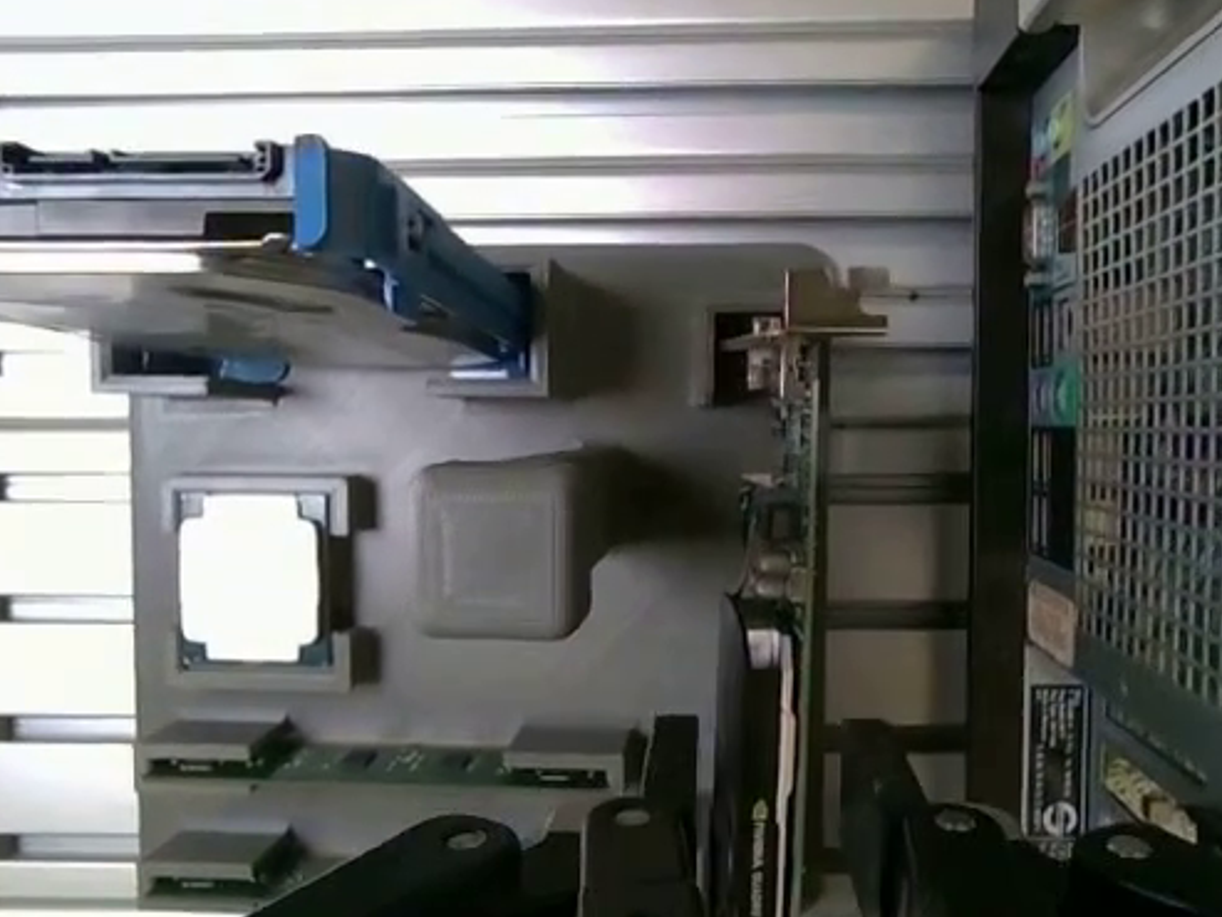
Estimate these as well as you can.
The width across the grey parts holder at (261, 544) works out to 5.1 cm.
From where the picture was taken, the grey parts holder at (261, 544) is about 29.2 cm away.
